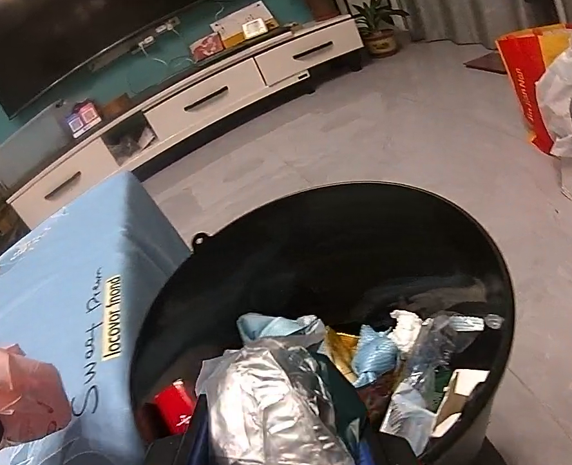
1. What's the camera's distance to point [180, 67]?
79.3 inches
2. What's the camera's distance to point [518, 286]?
25.5 inches
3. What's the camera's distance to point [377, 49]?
86.3 inches
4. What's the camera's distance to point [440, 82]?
63.2 inches
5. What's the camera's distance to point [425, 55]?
79.9 inches
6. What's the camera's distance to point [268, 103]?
80.8 inches
